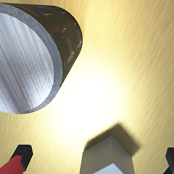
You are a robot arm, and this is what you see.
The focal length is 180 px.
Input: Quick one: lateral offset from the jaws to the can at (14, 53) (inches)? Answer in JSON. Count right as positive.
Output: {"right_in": -1.8}
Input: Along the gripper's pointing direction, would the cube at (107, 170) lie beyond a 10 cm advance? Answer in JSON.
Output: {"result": false}
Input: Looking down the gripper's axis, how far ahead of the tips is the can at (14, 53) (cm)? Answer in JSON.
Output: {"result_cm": 0.9}
